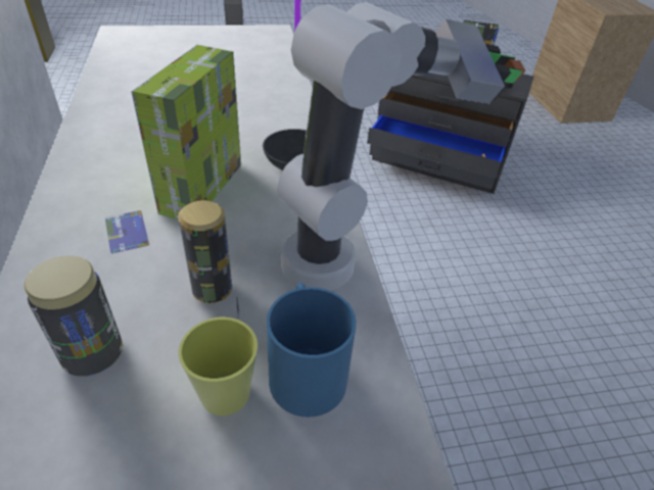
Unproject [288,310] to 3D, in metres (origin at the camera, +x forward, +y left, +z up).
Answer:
(0.545, 0.042, -0.072)

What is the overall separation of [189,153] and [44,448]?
0.397m

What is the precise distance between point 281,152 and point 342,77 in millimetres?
449

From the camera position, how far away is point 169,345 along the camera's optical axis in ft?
1.974

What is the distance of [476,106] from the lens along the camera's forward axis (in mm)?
2152

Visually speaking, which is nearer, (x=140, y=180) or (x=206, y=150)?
(x=206, y=150)

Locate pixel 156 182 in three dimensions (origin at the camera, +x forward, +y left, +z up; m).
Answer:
(0.732, 0.249, 0.092)

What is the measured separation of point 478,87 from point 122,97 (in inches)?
29.31

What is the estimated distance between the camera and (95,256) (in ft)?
2.309

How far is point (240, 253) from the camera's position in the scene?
725 millimetres

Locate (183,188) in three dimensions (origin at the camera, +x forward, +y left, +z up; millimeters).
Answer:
(724, 208, 82)

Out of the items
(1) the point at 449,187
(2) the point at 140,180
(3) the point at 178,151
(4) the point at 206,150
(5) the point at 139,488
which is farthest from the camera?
(1) the point at 449,187

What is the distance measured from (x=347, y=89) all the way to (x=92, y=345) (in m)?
0.377

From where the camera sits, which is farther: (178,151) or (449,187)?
(449,187)

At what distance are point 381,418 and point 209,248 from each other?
273 millimetres

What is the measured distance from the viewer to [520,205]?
2337 millimetres

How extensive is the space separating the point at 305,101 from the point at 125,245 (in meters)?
0.535

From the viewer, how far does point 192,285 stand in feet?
2.089

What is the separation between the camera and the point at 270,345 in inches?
19.55

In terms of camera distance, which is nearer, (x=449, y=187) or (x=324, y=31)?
(x=324, y=31)

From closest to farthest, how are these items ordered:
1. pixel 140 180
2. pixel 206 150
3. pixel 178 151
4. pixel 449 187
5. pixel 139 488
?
1. pixel 139 488
2. pixel 178 151
3. pixel 206 150
4. pixel 140 180
5. pixel 449 187

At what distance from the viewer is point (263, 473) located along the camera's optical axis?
497 millimetres

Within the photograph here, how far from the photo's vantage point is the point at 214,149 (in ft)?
2.527
